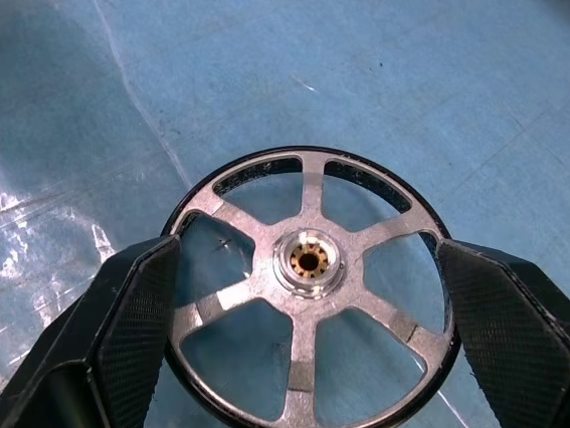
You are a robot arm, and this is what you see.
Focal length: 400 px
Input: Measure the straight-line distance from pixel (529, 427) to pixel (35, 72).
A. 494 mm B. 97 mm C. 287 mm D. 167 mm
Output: D
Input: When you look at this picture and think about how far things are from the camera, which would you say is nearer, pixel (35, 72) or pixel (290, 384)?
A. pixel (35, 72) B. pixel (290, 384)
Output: B
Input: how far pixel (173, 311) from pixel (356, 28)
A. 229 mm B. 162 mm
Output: B
